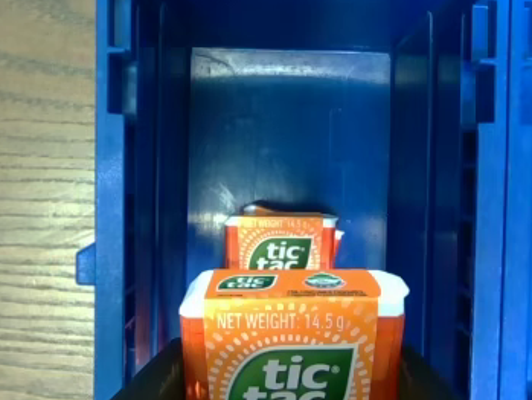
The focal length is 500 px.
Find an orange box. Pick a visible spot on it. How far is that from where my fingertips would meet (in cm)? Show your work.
Where the fingertips would meet: pixel (283, 372), depth ≈ 9.6 cm
Orange box: pixel (290, 332), depth ≈ 7.4 cm
Forward = object depth - fingertip depth = 7.4 - 9.6 = -2.2 cm
Right of the fingertips ≈ 0.1 cm
Down from the fingertips ≈ -1.4 cm
Distance = √(forward² + right² + down²) = √((-2.2)² + 0.1² + (-1.4)²) = 2.6 cm
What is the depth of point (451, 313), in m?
0.130
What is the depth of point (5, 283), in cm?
19.9
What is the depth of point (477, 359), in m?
0.116
